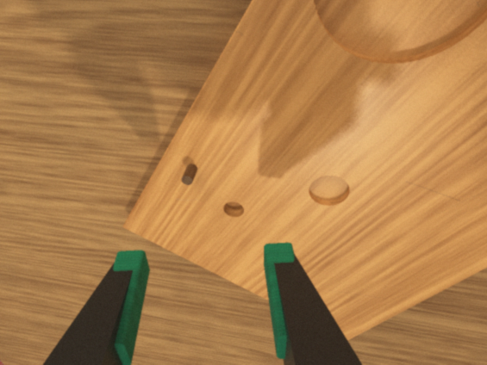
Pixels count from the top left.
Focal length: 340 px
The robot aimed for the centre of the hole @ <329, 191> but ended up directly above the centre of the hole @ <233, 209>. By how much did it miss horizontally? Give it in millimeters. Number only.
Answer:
43
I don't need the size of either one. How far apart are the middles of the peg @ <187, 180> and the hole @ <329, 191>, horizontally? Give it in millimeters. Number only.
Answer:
57
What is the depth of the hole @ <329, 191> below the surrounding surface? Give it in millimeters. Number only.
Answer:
3
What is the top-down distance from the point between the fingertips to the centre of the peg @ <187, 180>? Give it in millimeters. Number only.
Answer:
17
